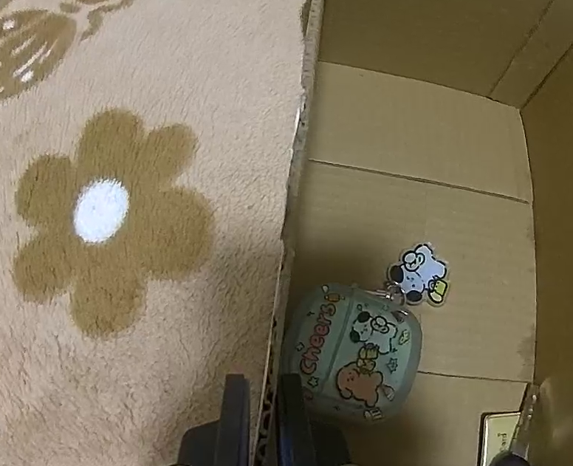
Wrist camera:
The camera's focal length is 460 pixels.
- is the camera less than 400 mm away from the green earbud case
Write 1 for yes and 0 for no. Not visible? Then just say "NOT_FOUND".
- 1
